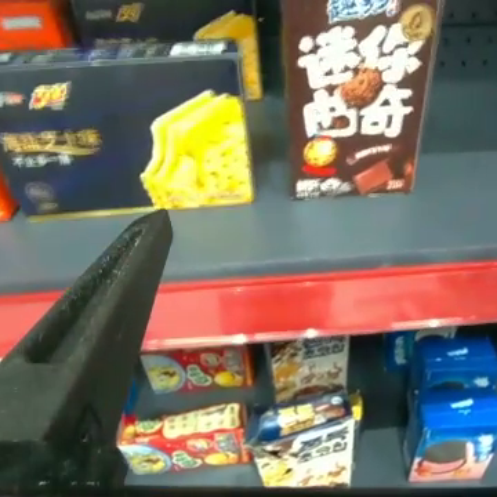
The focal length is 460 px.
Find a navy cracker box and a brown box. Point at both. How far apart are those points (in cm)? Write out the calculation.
Navy cracker box: at (111, 123), depth ≈ 27.5 cm
Brown box: at (359, 42), depth ≈ 26.4 cm
Offset in the image plane ≈ 15.5 cm
Depth offset = 27.5 - 26.4 = 1.1 cm
Total distance = √(offset in the image plane² + depth offset²) = √(15.5² + 1.1²) = 15.5 cm
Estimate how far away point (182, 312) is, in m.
0.277
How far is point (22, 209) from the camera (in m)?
0.306
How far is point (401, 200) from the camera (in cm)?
33.0
